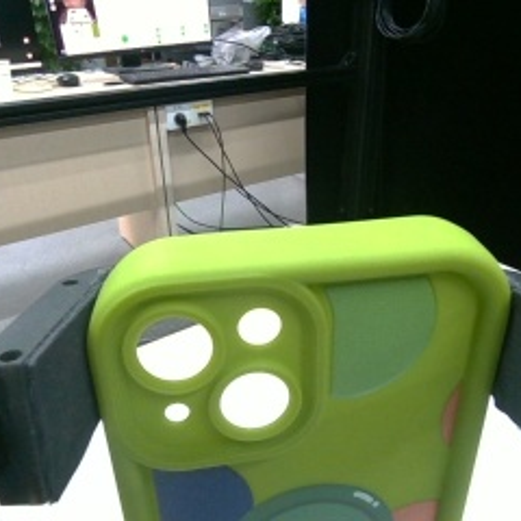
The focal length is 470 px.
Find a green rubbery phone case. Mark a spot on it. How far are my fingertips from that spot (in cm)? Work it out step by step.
Where the fingertips would meet: at (297, 292), depth ≈ 11.4 cm
Green rubbery phone case: at (374, 298), depth ≈ 8.5 cm
Forward = object depth - fingertip depth = 8.5 - 11.4 = -2.9 cm
Right of the fingertips ≈ 1.2 cm
Down from the fingertips ≈ -0.1 cm
Total distance = sqrt(forward^2 + right^2 + down^2) = sqrt((-2.9)^2 + 1.2^2 + (-0.1)^2) = 3.1 cm
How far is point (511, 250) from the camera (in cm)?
119.9
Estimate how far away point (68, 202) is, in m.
1.516
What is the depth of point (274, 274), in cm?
8.1
